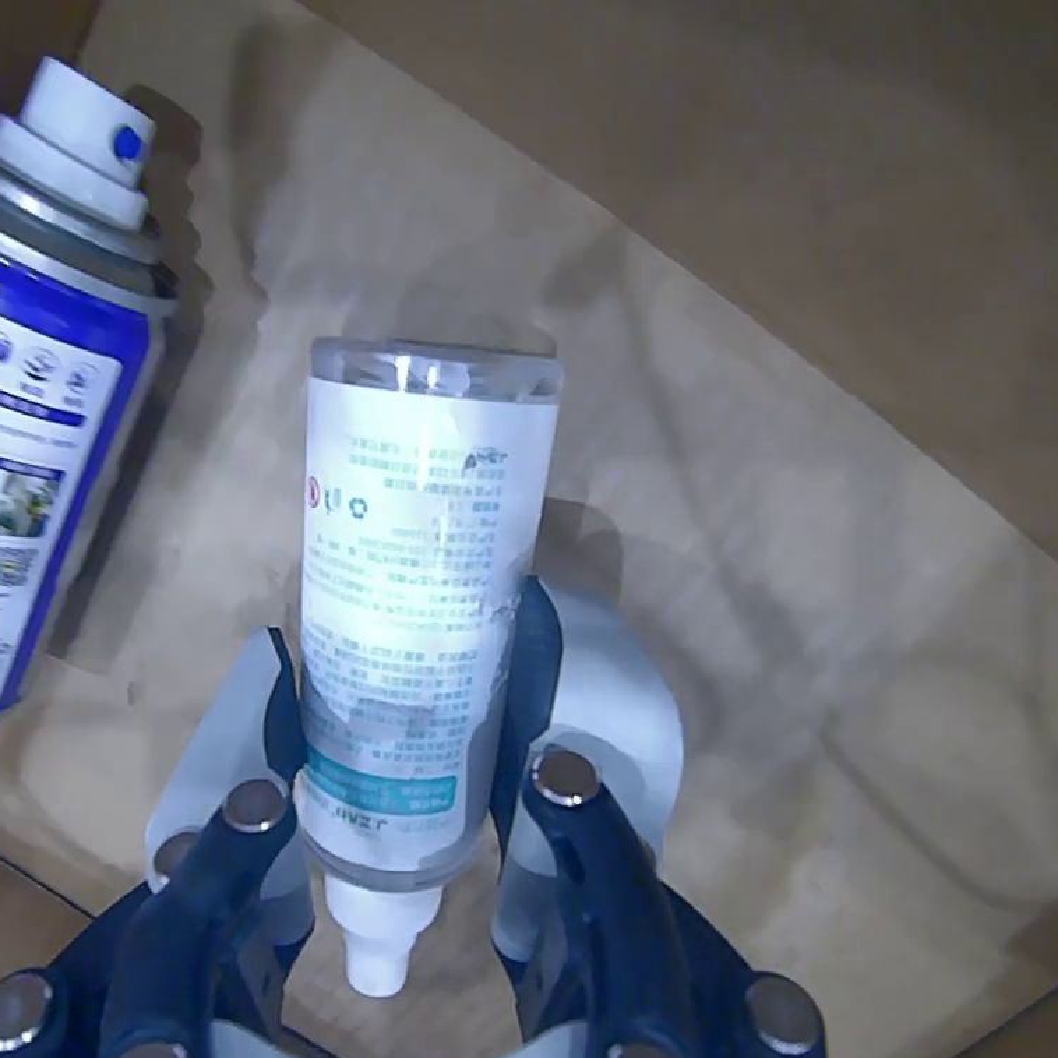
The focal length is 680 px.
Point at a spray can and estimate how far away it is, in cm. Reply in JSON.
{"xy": [427, 447], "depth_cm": 10.3}
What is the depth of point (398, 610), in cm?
11.1
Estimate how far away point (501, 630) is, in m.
0.112
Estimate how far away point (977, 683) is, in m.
0.143
